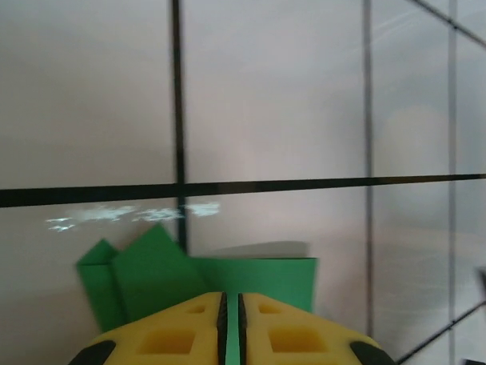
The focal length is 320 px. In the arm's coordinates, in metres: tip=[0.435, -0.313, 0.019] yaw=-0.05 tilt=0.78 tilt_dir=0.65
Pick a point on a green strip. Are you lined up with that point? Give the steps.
Green strip: at (233, 362)
Spot straight below the gripper: (214, 298)
Gap right in the image: about 0.006 m
Gap up in the image: about -0.022 m
Image right, in the arm's axes = (cos(yaw), sin(yaw)) = (cos(-0.05), sin(-0.05)) = (0.999, -0.050)
Image up, in the arm's axes = (-sin(yaw), cos(yaw)) = (0.050, 0.999)
Move = gap right * image right + gap up * image up = 0.006 * (0.999, -0.050) + (-0.022) * (0.050, 0.999) = (0.005, -0.022) m
Goal = tip + move = (0.435, -0.313) + (0.005, -0.022) = (0.440, -0.335) m
Length of the move = sqrt(0.005^2 + (-0.022)^2) = 0.023 m
Lined up (within 0.02 m)? 0.023 >= 0.02, so no
